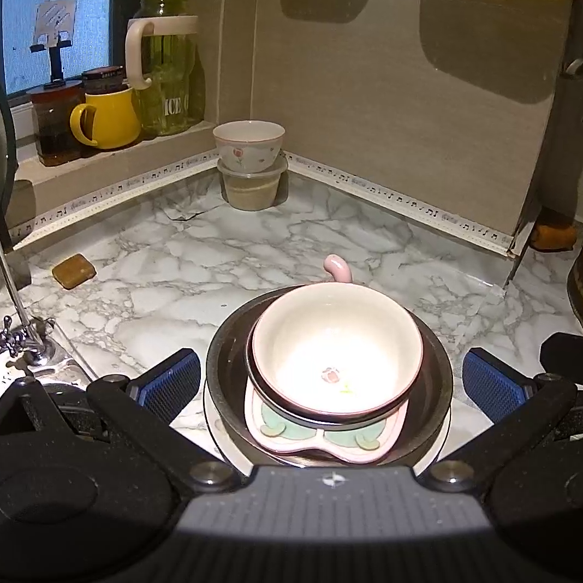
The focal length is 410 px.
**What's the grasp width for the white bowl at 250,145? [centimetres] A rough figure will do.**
Just about 10 centimetres.

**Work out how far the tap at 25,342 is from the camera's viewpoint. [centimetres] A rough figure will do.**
34 centimetres.

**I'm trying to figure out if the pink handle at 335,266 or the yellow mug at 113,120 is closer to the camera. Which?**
The pink handle is closer to the camera.

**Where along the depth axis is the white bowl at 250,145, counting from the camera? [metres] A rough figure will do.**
Its depth is about 0.57 metres.

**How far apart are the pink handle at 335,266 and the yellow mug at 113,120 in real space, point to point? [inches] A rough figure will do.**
It comes to 15 inches.

